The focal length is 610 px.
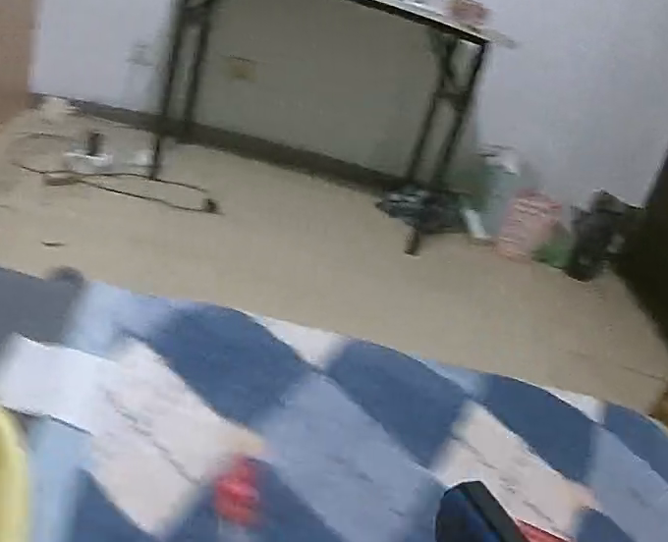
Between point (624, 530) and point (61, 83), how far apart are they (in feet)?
7.15

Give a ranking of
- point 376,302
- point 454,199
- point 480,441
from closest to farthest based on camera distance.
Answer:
point 480,441 → point 376,302 → point 454,199

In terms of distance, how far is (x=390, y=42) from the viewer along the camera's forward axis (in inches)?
79.87

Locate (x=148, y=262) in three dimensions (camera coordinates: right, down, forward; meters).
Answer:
(-0.445, -0.022, 1.415)

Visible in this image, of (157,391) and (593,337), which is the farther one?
(593,337)

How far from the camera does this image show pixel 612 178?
2323 millimetres

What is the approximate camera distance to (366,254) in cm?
183.2

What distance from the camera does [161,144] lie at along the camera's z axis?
1743 millimetres

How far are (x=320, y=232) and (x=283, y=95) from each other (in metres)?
0.58

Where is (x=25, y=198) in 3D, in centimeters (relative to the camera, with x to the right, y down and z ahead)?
(-81.5, -20.6, 146.2)

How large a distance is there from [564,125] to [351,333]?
4.443ft

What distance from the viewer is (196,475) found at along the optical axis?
1.221 feet

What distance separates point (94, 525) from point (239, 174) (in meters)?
1.79

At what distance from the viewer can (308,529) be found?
0.37 meters

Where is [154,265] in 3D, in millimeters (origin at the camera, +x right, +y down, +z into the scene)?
(-430, -15, 1414)

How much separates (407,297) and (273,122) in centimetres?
87.0

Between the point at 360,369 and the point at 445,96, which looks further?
the point at 445,96

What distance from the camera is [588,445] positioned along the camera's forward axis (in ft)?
1.71

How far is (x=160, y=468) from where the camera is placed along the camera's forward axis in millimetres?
367

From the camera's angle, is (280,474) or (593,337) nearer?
(280,474)

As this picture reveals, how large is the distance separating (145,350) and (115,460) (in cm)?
10.7

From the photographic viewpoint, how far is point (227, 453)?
394 millimetres

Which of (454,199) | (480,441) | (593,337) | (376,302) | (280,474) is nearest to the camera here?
(280,474)
